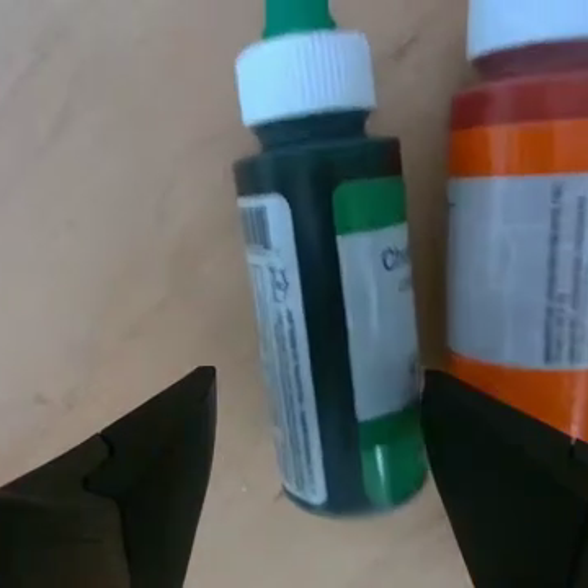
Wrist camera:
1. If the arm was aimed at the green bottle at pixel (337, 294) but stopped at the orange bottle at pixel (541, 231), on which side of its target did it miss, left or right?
Right
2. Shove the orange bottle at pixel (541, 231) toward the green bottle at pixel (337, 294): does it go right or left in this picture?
Left
